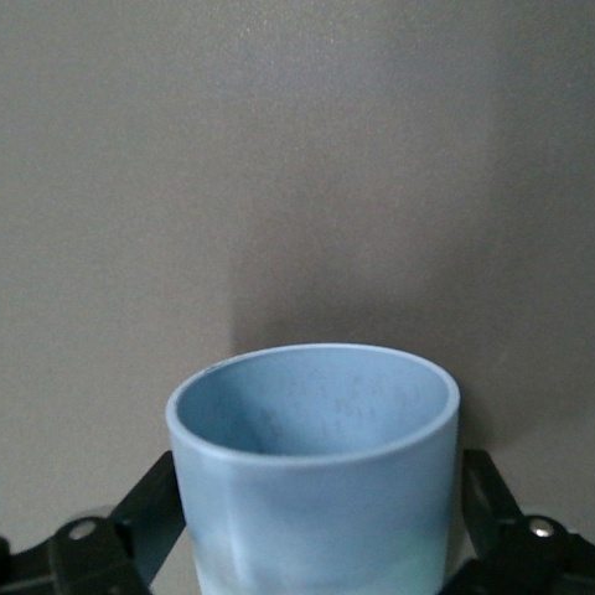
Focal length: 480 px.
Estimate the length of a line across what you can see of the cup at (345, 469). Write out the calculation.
Real span ~ 7.4 cm
Opposite edges: (176, 469), (454, 469)
Span in the image = 454 - 176 = 278 px
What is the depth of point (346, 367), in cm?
16.4
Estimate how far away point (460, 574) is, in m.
0.085
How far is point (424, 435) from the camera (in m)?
0.118
